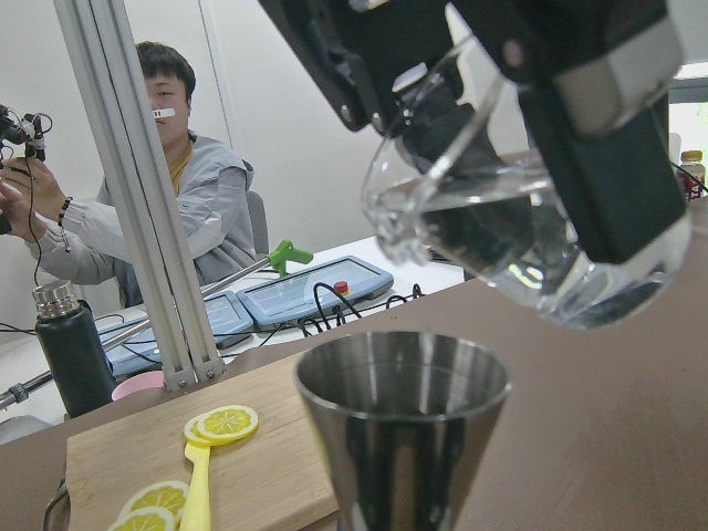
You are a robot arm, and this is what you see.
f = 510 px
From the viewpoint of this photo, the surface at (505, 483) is 397 millimeters away.
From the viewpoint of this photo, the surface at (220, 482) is 424 millimeters away.
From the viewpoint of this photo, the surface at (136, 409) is 580 millimeters away.
